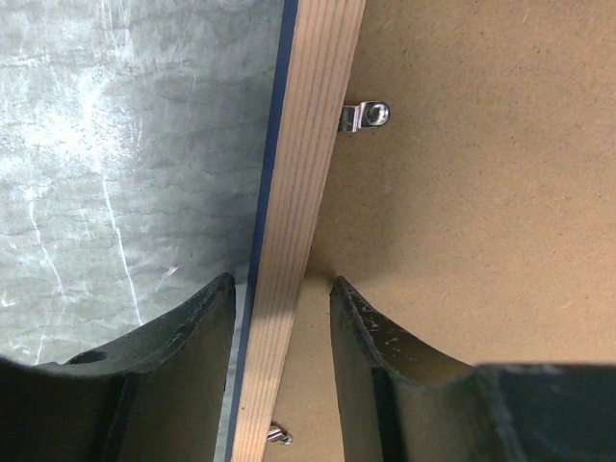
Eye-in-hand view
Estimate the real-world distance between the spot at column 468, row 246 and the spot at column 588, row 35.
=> 7.3 cm.
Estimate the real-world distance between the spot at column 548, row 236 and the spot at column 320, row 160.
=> 9.9 cm.
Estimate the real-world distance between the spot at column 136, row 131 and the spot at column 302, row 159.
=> 4.8 cm.
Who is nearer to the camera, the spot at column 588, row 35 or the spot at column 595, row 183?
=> The spot at column 588, row 35.
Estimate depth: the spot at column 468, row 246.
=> 15.2 cm.
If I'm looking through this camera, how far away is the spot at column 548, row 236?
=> 15.5 cm.
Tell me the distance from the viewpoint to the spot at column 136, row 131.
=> 11.5 cm.
